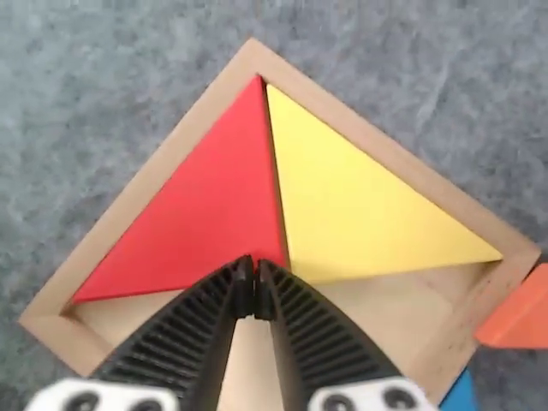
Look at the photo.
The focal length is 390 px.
Q: how far away is the spot at pixel (221, 20) from the camera in this shot
1. 14 centimetres 2. 9 centimetres
A: 1
Q: Camera-to-large red triangle seen at (205, 223) range?
1. 25 centimetres 2. 13 centimetres
A: 2
Q: Checking: how far is the spot at pixel (145, 174) from my camera right now?
1. 54 centimetres 2. 27 centimetres 3. 7 centimetres 4. 13 centimetres
A: 4
Q: depth from camera for the square wooden tray seen at (146, 184)
1. 13 centimetres 2. 26 centimetres 3. 7 centimetres 4. 3 centimetres
A: 1
Q: Give the 3D distance separating the large red triangle seen at (205, 223) and the spot at pixel (107, 259).
1. 6 centimetres 2. 3 centimetres 3. 2 centimetres
A: 2
Q: Quick check: how far is the square wooden tray seen at (146, 184) from the spot at pixel (444, 165)?
1. 10 centimetres 2. 18 centimetres
A: 1
